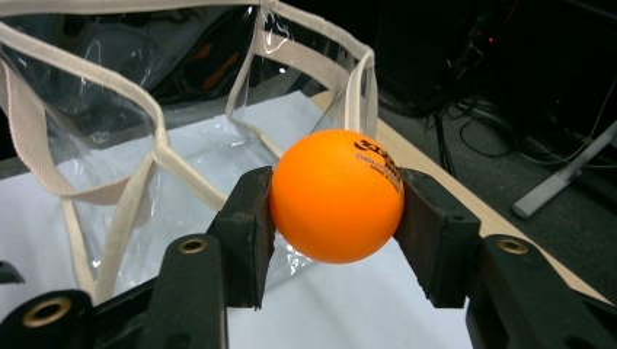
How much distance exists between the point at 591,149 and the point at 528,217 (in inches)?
14.74

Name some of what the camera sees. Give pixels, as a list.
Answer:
- orange ball [335, 197]

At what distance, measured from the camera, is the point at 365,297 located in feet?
1.014

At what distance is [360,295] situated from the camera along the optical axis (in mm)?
309

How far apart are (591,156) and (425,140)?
0.638 meters

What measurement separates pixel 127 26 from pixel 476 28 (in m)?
1.709

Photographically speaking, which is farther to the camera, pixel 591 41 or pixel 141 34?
pixel 591 41

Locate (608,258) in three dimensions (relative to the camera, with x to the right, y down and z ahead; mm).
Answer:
(1107, 310, 1157)

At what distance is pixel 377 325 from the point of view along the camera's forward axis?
29.2 centimetres

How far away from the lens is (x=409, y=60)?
1.516m

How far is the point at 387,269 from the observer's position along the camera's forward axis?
1.089 ft

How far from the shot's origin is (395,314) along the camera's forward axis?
0.301 meters

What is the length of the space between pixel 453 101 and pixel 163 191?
1.691m

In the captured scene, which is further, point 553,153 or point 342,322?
point 553,153

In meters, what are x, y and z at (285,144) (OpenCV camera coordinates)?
(-0.031, -0.041, 0.444)

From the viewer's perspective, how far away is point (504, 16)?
60.53 inches

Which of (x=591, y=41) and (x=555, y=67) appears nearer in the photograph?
(x=591, y=41)

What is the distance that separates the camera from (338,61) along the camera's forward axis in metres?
0.305
